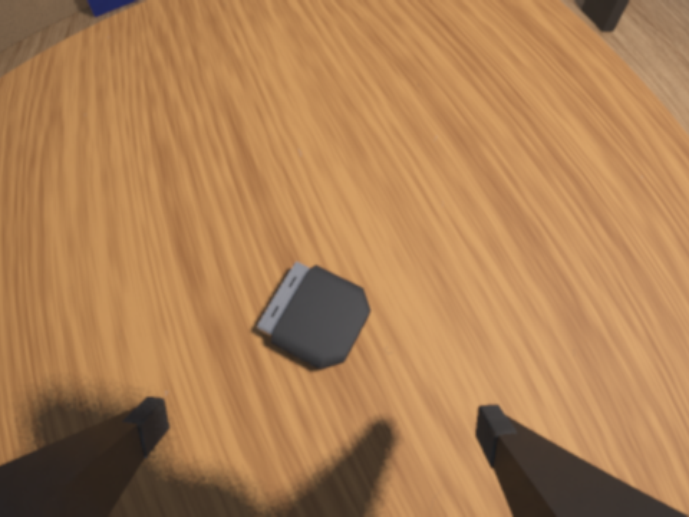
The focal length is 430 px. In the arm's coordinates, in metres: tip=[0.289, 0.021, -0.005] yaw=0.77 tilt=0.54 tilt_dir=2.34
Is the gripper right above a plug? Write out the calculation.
Plug: pixel (316, 316)
Where the gripper would land: (328, 426)
Offset right in the image ≈ -0.004 m
Offset up in the image ≈ 0.037 m
Image right, in the arm's axes = (cos(yaw), sin(yaw)) = (cos(0.77), sin(0.77)) = (0.718, 0.696)
Image up, in the arm's axes = (-sin(yaw), cos(yaw)) = (-0.696, 0.718)
Move = offset right * image right + offset up * image up = -0.004 * (0.718, 0.696) + 0.037 * (-0.696, 0.718) = (-0.029, 0.024) m
Goal = tip + move = (0.289, 0.021) + (-0.029, 0.024) = (0.260, 0.045) m
Distance to move = sqrt((-0.029)^2 + 0.024^2) = 0.038 m
Lined up (within 0.02 m)? 0.038 >= 0.02, so no
